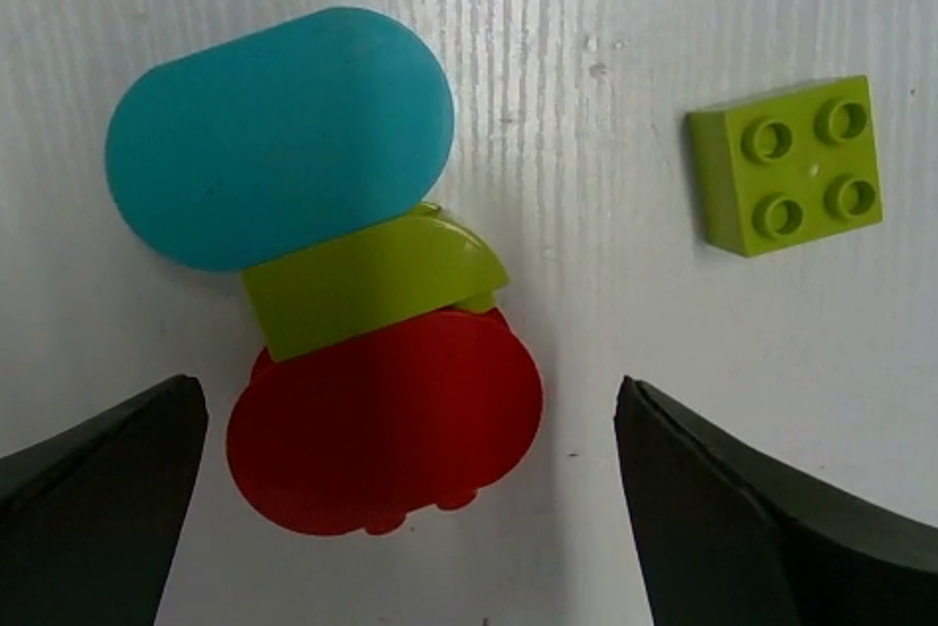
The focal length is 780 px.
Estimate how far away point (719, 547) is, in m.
0.096
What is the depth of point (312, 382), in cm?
14.8
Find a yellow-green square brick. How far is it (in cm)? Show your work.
Location: (784, 158)
Endpoints: (776, 93), (800, 243)
Apparent span = sqrt((800 - 776)**2 + (243 - 93)**2) = 152 px
Actual span ~ 3.2 cm
Depth = focal length * actual span / apparent span = 780 * 3.2 / 152 = 16.4 cm
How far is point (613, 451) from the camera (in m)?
0.193
